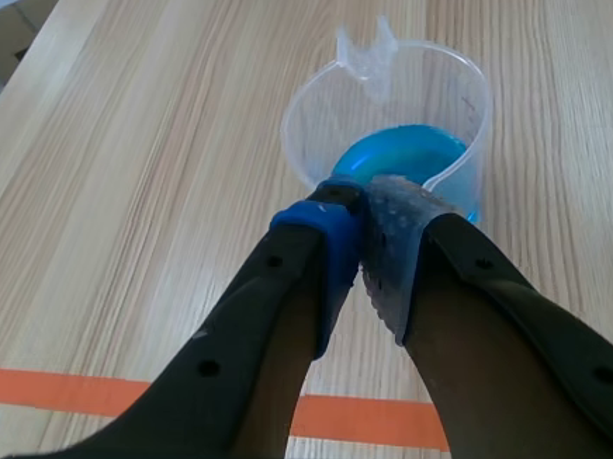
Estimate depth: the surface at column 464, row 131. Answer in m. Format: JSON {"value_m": 0.272}
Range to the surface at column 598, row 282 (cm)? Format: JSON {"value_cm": 26.0}
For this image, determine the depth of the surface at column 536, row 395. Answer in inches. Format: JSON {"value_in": 2.6}
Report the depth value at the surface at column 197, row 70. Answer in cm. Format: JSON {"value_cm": 45.0}
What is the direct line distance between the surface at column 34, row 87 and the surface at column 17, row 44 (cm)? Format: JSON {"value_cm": 176.1}
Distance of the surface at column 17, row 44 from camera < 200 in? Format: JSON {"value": true}
